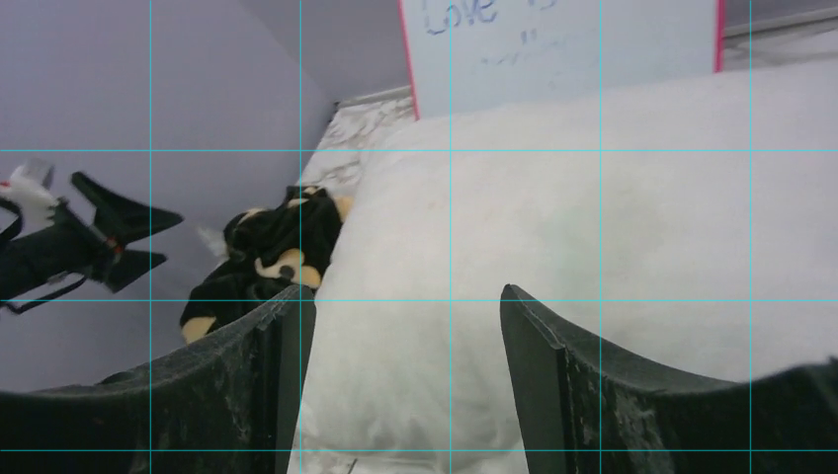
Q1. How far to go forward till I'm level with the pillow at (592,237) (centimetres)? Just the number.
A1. 9

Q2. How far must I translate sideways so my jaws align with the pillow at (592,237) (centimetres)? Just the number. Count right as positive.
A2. +11

